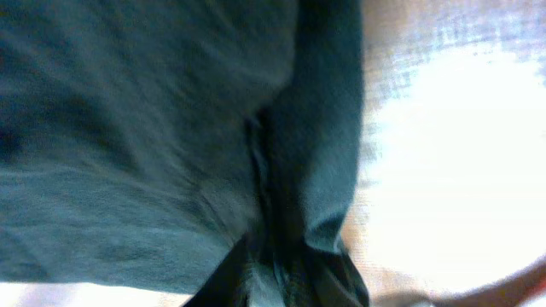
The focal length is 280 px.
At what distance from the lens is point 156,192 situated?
9.4cm

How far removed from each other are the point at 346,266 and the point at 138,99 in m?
0.092

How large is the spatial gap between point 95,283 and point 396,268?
0.474 ft

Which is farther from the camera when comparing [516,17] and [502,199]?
[502,199]

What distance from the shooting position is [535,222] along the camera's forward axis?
2.96 inches

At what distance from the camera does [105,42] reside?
0.216 feet

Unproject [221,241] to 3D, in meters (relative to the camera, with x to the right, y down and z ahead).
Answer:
(-0.018, 0.033, 0.102)

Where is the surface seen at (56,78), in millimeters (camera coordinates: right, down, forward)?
(-58, -20, 74)

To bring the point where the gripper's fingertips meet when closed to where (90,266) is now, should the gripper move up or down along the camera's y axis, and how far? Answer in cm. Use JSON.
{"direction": "down", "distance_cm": 2.0}

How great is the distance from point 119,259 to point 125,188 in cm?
4.9

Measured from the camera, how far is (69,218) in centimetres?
11.1

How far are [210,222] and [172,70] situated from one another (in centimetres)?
5.3

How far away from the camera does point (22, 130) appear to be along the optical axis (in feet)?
0.282

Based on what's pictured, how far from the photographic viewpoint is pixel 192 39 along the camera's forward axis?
63mm

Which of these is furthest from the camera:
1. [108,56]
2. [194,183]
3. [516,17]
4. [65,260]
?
[65,260]

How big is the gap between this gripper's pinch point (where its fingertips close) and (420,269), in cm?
5.4

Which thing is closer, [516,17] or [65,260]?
[516,17]

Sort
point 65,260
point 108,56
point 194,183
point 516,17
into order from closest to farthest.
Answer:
point 516,17, point 108,56, point 194,183, point 65,260

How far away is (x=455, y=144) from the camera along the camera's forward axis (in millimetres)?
65

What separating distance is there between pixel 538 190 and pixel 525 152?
0.046 feet

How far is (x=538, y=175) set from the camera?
66 mm

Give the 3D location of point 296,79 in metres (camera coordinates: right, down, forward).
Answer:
(0.006, -0.017, 0.064)

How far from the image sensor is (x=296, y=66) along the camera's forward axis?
0.063 metres

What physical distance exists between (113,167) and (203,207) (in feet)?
0.105

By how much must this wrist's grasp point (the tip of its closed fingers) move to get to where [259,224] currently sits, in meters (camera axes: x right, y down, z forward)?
(-0.003, -0.011, -0.004)

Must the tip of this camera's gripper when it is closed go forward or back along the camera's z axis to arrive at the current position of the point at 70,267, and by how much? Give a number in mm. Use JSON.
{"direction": "forward", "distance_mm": 41}
